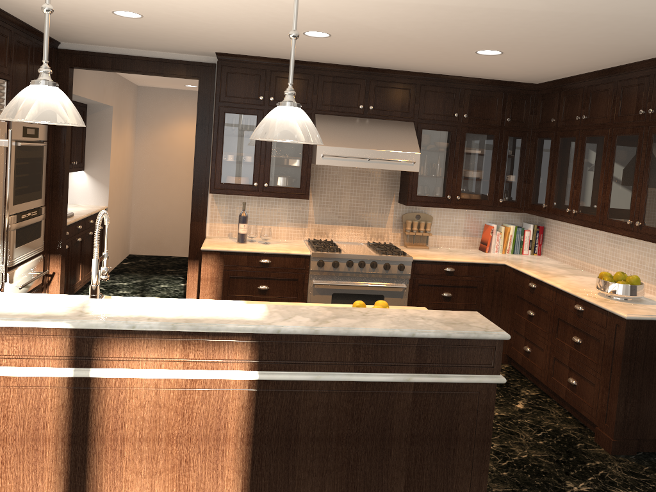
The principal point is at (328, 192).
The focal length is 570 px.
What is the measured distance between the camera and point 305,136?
231cm

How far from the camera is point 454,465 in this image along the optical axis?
2361 mm

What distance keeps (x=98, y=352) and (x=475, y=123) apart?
4.17m

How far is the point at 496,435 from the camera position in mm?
3743

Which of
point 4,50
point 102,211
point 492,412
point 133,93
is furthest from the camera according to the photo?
point 133,93

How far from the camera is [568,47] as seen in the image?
374 cm

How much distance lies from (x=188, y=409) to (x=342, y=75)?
3605mm

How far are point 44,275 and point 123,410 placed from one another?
344cm

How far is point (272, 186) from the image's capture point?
16.9ft

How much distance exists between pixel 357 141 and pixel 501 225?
1.90 m

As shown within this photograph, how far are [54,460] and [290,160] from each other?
3.38 meters

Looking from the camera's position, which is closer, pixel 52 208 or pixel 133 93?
pixel 52 208

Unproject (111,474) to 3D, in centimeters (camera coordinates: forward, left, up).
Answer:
(216, 83, -108)

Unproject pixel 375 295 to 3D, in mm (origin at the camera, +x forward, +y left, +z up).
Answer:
(5063, -427, -923)

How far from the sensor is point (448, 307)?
17.0 feet

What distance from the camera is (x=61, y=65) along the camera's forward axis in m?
5.10

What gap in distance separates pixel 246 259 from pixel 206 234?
73 cm

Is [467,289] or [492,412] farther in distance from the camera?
[467,289]

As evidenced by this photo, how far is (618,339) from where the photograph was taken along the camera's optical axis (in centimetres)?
361

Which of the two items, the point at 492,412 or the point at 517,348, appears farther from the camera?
the point at 517,348

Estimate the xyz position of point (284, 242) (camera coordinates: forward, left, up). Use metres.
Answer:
(5.34, 0.41, -0.47)

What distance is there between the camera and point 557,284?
4.33 m

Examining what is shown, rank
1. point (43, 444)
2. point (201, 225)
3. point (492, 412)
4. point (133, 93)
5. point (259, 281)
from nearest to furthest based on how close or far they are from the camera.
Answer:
1. point (43, 444)
2. point (492, 412)
3. point (259, 281)
4. point (201, 225)
5. point (133, 93)
